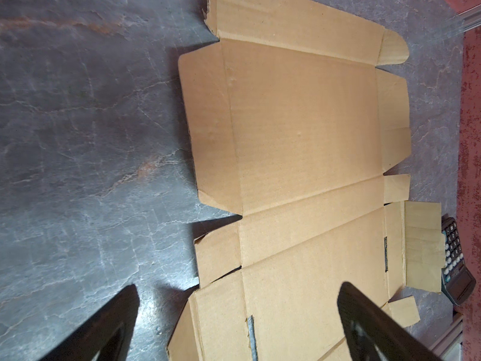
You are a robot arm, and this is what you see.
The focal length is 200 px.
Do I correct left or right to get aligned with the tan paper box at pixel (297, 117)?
Right
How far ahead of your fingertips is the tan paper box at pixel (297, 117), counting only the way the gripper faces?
18.2 cm
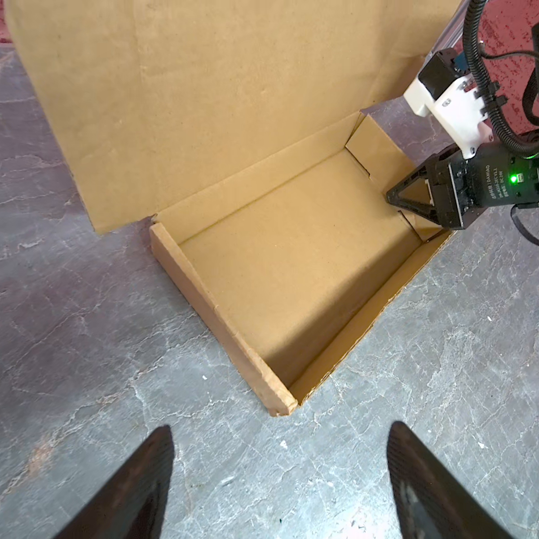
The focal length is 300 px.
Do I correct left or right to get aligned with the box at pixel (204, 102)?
Left
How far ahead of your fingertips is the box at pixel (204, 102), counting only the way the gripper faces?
12.1 cm
